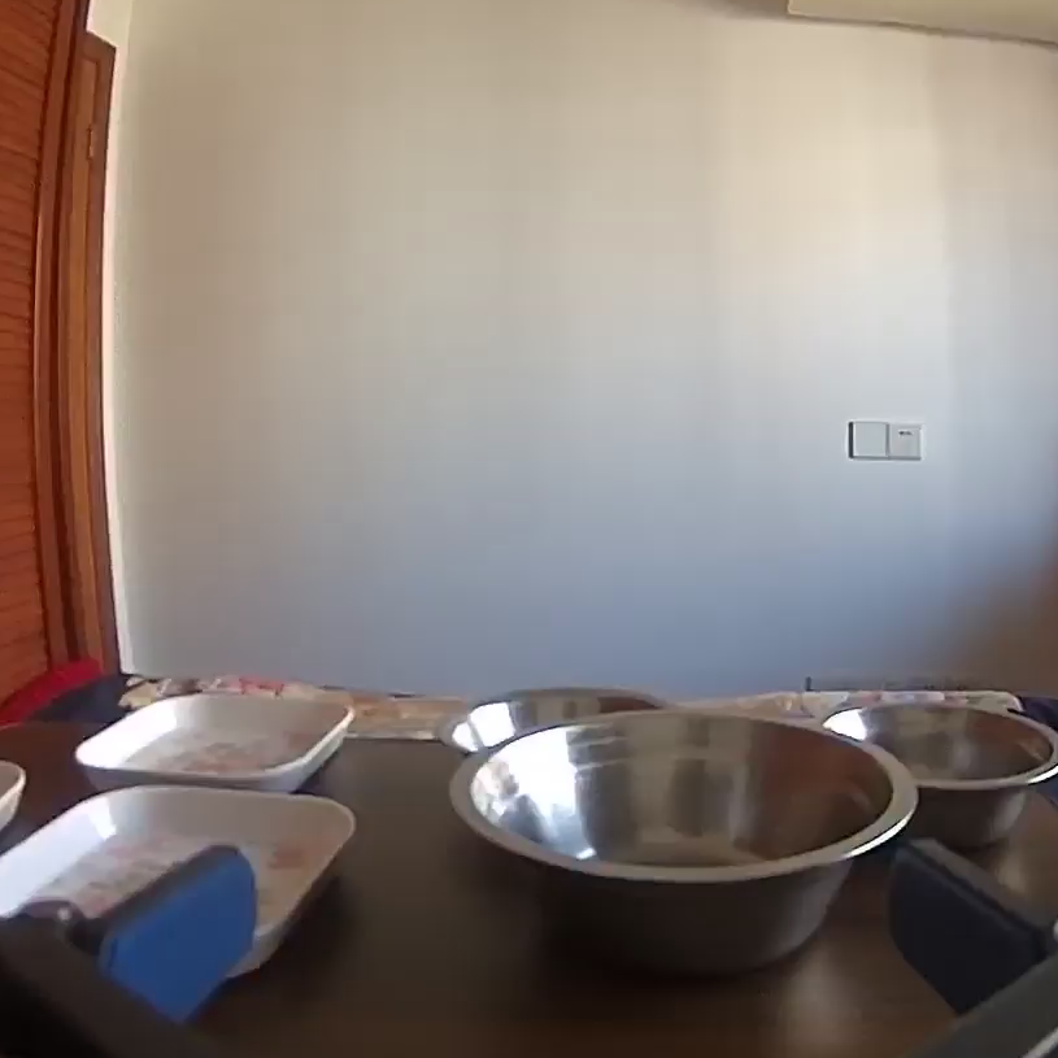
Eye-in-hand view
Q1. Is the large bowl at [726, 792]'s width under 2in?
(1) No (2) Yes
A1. 1

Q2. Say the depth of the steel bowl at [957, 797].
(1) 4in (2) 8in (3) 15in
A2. 3

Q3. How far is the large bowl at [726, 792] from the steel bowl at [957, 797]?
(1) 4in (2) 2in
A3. 1

